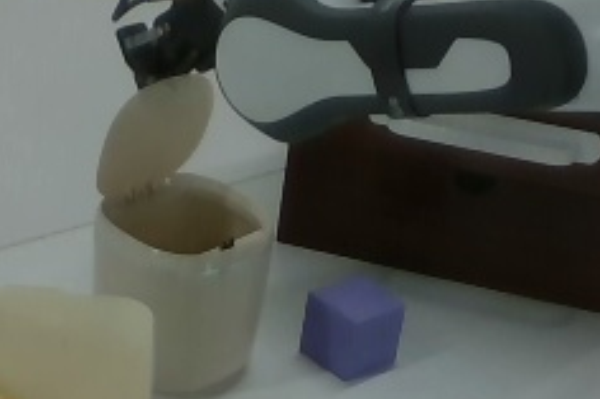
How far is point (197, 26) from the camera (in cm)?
110.2
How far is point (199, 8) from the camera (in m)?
1.089
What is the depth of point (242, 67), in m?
0.925
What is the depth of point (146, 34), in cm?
113.5
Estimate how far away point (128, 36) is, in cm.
113.6
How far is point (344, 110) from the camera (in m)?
0.900
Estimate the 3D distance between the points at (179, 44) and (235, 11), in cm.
22.1
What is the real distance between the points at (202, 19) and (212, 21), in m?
0.008
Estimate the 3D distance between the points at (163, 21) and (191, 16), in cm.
3.8
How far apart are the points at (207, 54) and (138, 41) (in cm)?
6.3
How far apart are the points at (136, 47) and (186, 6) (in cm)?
5.7
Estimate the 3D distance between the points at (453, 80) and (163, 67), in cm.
39.0
